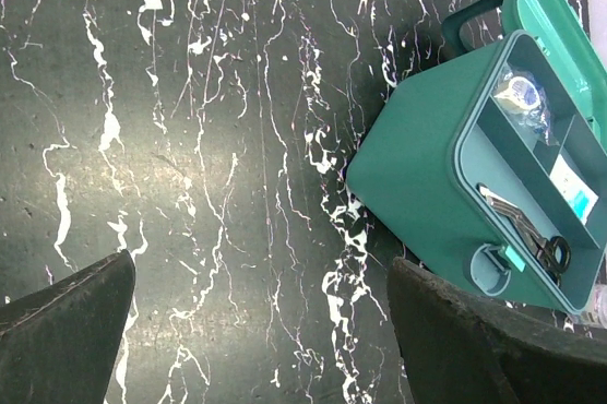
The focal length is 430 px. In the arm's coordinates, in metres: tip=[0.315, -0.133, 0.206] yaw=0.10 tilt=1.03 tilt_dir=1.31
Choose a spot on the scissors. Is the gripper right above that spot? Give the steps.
Scissors: pixel (552, 252)
Going straight down, the gripper lands at: (131, 247)
Gap right in the image ≈ 0.351 m
Gap up in the image ≈ -0.007 m
Image right, in the arm's axes = (cos(yaw), sin(yaw)) = (cos(0.10), sin(0.10)) = (0.995, 0.100)
Image up, in the arm's axes = (-sin(yaw), cos(yaw)) = (-0.100, 0.995)
Move = gap right * image right + gap up * image up = 0.351 * (0.995, 0.100) + (-0.007) * (-0.100, 0.995) = (0.350, 0.028) m
Target = tip + move = (0.315, -0.133) + (0.350, 0.028) = (0.665, -0.105) m
Distance to move = sqrt(0.350^2 + 0.028^2) = 0.351 m
Lined up (within 0.02 m)? 0.351 >= 0.02, so no
